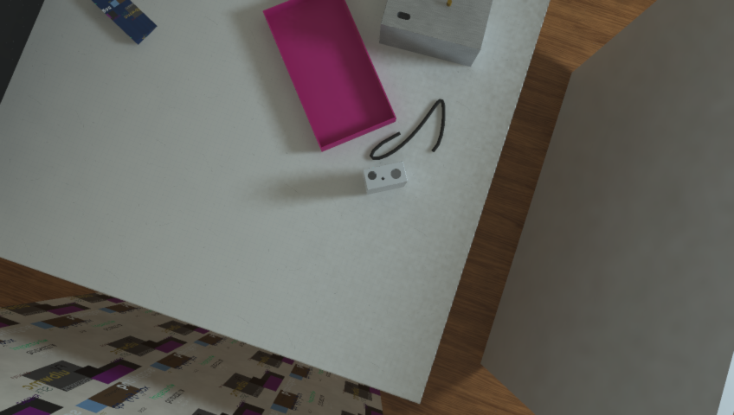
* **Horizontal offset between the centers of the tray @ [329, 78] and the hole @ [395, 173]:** 23.5 centimetres
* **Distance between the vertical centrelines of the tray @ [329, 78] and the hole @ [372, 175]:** 22.1 centimetres
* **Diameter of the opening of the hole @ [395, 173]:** 1.7 centimetres
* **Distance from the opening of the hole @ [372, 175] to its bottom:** 1.3 centimetres
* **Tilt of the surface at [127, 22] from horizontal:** 15°
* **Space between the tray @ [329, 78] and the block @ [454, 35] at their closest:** 3.0 centimetres
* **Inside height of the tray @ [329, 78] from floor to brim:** 2.3 centimetres
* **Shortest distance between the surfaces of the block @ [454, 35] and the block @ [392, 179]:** 21.6 centimetres
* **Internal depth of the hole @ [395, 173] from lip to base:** 0.9 centimetres
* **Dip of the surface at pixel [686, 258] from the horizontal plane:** 90°
